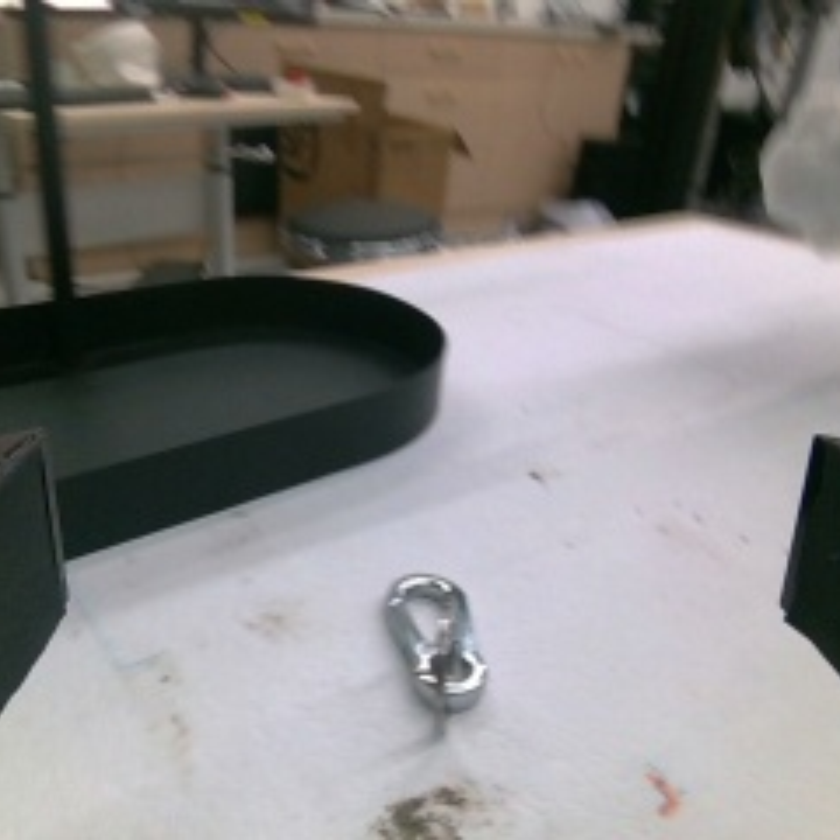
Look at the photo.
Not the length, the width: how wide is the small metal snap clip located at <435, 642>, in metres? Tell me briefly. Maybe 0.021 metres.
